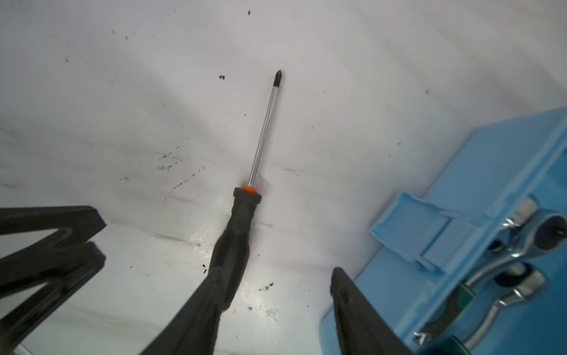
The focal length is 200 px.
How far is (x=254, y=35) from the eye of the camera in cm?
18.3

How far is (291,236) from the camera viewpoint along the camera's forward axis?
18.5 cm

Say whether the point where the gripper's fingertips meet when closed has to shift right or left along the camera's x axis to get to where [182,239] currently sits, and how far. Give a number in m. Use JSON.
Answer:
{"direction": "left", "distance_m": 0.086}

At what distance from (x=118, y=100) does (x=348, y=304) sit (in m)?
0.229

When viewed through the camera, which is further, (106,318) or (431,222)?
(106,318)

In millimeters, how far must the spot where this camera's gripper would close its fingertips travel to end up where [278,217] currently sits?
91

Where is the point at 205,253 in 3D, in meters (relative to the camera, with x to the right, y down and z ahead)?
(-0.065, 0.074, 0.185)

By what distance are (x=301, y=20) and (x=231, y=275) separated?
8.56 inches

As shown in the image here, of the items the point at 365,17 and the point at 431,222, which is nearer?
the point at 431,222

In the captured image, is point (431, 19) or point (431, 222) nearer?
point (431, 222)

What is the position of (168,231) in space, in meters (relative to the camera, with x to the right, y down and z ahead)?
(-0.099, 0.055, 0.184)

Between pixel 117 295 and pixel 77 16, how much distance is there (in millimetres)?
243

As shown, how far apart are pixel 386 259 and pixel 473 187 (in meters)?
0.080

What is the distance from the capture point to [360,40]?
18.5cm

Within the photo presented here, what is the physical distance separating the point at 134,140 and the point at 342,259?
21.9 cm

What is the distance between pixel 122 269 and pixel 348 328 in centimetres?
20.3

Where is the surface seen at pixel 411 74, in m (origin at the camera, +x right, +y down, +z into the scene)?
(0.128, -0.082, 0.186)

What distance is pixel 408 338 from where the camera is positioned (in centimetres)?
11.6

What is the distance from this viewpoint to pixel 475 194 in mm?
136

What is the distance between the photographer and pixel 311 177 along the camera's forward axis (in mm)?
185

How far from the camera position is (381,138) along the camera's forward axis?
0.186m

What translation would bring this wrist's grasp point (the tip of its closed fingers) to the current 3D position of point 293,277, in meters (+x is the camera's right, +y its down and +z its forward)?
(0.017, 0.046, 0.092)

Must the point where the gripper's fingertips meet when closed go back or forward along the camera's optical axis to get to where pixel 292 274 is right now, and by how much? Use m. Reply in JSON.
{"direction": "forward", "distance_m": 0.092}

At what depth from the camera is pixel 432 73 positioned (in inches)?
7.35

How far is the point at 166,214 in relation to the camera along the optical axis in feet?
0.603
